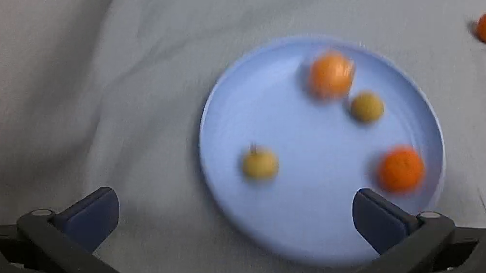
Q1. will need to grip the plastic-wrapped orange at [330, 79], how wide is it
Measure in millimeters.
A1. 38 millimeters.

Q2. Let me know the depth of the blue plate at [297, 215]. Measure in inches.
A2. 9.9 inches.

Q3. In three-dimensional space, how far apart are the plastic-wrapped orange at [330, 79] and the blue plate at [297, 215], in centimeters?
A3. 11.6 centimeters.

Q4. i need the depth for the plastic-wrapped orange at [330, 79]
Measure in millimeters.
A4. 297 millimeters.

